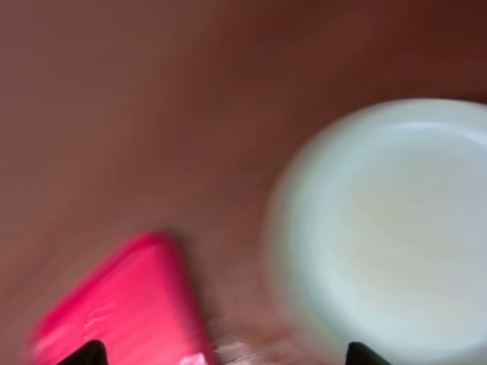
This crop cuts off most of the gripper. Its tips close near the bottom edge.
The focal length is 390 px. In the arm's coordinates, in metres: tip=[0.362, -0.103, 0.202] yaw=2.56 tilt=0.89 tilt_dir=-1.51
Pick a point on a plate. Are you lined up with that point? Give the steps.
Plate: at (441, 236)
Where the gripper would land if it went straight down: (416, 330)
Error right in the picture ≈ 0.022 m
Error up in the picture ≈ 0.063 m
Picture right, in the arm's axes = (cos(yaw), sin(yaw)) = (cos(2.56), sin(2.56)) = (-0.836, 0.549)
Picture up, in the arm's axes = (-sin(yaw), cos(yaw)) = (-0.549, -0.836)
Move = error right × picture right + error up × picture up = 0.022 × (-0.836, 0.549) + 0.063 × (-0.549, -0.836) = (-0.053, -0.041) m
New position = tip + move = (0.362, -0.103) + (-0.053, -0.041) = (0.309, -0.144) m
Length of the move = √((-0.053)² + (-0.041)²) = 0.067 m
Lined up (within 0.02 m)? 0.067 ≥ 0.02, so no
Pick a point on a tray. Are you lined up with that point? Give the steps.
Tray: at (134, 339)
Where the gripper would land if it went straight down: (416, 330)
Error right in the picture ≈ -0.289 m
Error up in the picture ≈ -0.017 m
Picture right, in the arm's axes = (cos(yaw), sin(yaw)) = (cos(2.56), sin(2.56)) = (-0.836, 0.549)
Picture up, in the arm's axes = (-sin(yaw), cos(yaw)) = (-0.549, -0.836)
Move = error right × picture right + error up × picture up = -0.289 × (-0.836, 0.549) + (-0.017) × (-0.549, -0.836) = (0.251, -0.144) m
New position = tip + move = (0.362, -0.103) + (0.251, -0.144) = (0.613, -0.247) m
Length of the move = √(0.251² + (-0.144)²) = 0.289 m
Lined up (within 0.02 m)? 0.289 ≥ 0.02, so no
